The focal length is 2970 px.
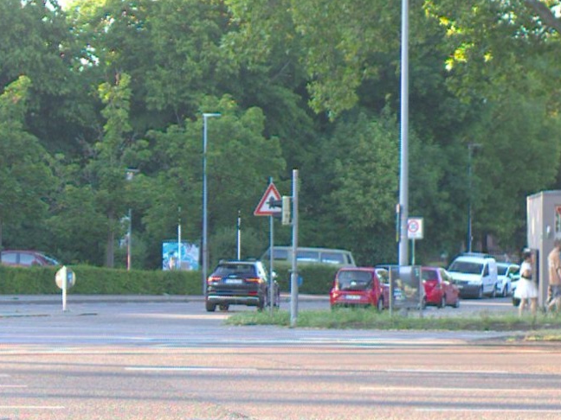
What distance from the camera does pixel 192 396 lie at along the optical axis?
29.8 metres

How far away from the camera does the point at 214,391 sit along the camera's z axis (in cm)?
3042

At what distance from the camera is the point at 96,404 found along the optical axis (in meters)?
28.5

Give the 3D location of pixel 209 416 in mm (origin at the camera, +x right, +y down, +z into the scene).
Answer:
(-664, 1906, 27603)

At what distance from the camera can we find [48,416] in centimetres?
2655

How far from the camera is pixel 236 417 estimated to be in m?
27.1

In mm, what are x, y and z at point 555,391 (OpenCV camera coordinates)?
(2897, 1916, 31518)

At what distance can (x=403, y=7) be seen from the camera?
6713 cm

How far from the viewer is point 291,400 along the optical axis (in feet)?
96.6

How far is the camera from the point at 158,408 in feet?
92.1

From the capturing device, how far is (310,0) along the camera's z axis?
71.6m
